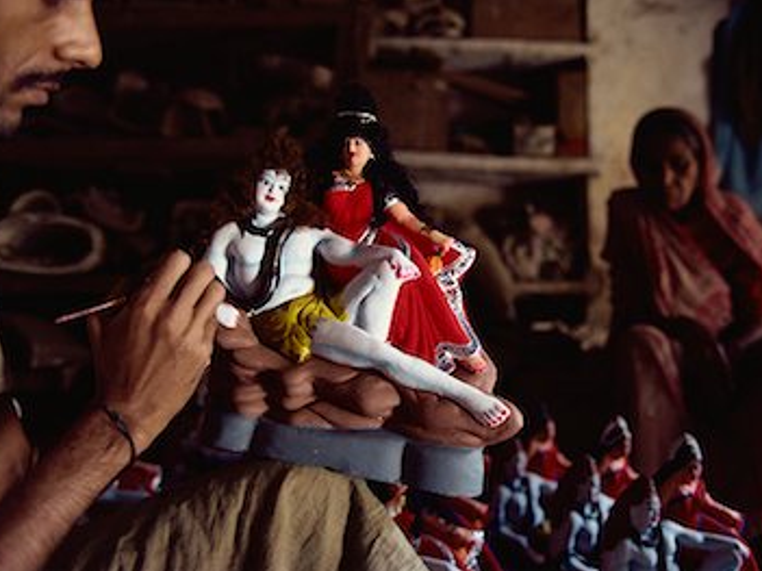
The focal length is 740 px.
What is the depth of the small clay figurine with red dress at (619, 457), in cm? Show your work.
Edge pixels: (610, 419), (621, 494)
Actual span ≈ 13.1 cm
Span in pixels = √((621 - 610)² + (494 - 419)²) = 76 px
Distance from the camera = focal length × actual span / span in pixels = 740 × 13.1 / 76 = 127.6 cm
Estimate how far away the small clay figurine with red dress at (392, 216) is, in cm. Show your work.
Edge pixels: (338, 102), (483, 372)
Actual span ≈ 37.4 cm
Span in pixels = √((483 - 338)² + (372 - 102)²) = 306 px
Distance from the camera = focal length × actual span / span in pixels = 740 × 37.4 / 306 = 90.4 cm
